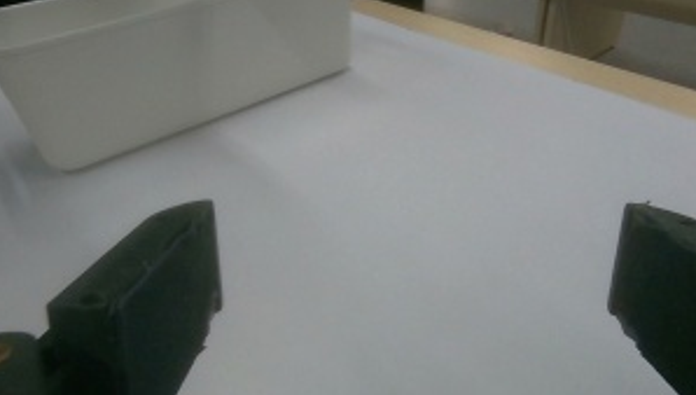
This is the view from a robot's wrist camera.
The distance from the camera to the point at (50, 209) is 33.3 cm.
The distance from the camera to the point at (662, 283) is 8.4 cm.
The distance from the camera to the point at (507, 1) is 225.5 cm.
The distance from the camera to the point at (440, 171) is 33.6 cm.
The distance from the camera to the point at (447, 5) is 250.0 cm.
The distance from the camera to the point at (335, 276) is 26.8 cm.
